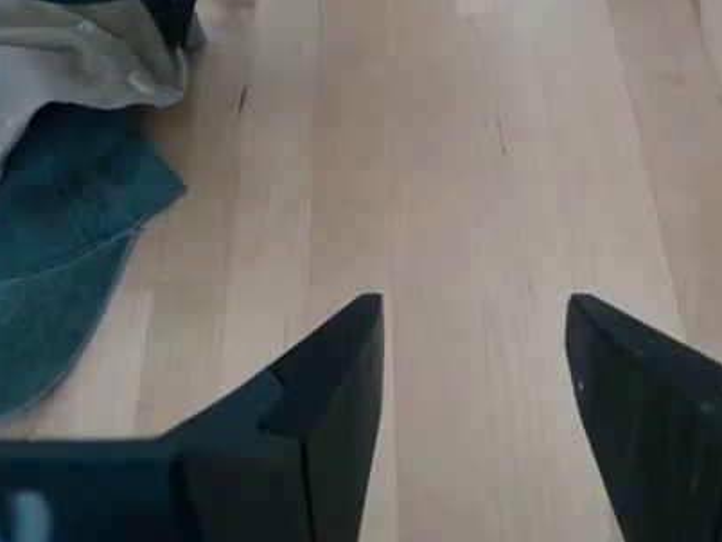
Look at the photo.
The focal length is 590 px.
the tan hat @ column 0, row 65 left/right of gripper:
left
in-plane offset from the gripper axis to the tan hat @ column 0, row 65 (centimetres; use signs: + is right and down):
(-22.5, -3.2)
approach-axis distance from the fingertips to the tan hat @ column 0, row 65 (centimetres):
21.7
